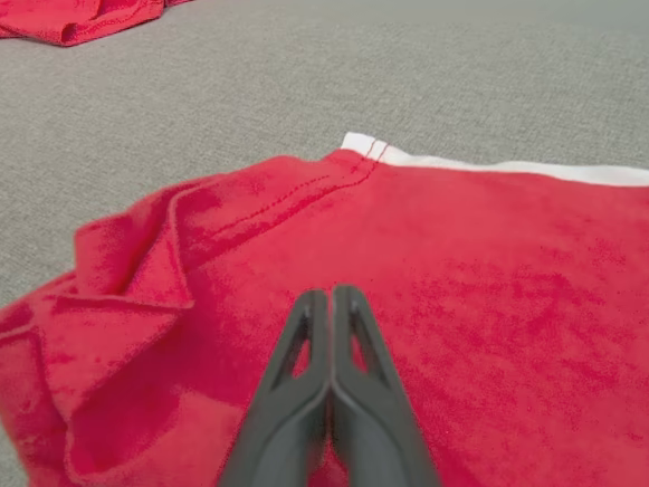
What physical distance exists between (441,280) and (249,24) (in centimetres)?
29.2

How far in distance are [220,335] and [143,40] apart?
29.9cm

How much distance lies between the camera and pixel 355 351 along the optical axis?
89 millimetres

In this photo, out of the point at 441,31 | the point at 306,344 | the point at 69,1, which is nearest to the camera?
the point at 306,344

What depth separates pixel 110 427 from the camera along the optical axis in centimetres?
9.1

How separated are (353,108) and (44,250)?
145 mm

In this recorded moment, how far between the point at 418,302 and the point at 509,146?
127 mm

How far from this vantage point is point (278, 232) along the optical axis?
13.8cm

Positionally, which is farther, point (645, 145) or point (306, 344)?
point (645, 145)

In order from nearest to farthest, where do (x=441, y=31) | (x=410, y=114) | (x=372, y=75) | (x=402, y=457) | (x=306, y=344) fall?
(x=402, y=457) < (x=306, y=344) < (x=410, y=114) < (x=372, y=75) < (x=441, y=31)

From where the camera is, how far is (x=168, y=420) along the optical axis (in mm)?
97

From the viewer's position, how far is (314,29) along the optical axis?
0.341 metres

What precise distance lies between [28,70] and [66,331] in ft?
1.020

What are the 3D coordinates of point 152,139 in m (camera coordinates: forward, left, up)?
(0.257, 0.081, 0.049)

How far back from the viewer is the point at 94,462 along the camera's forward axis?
8.7cm

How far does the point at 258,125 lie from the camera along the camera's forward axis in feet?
0.836

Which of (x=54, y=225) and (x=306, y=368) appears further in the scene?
(x=54, y=225)

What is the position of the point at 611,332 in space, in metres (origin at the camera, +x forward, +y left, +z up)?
(0.111, -0.057, -0.018)

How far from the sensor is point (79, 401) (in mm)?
88

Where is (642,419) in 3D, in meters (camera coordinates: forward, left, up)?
(0.103, -0.058, -0.032)

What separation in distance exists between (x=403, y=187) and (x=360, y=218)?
0.69 inches

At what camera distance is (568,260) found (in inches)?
4.75

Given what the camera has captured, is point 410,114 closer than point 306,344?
No
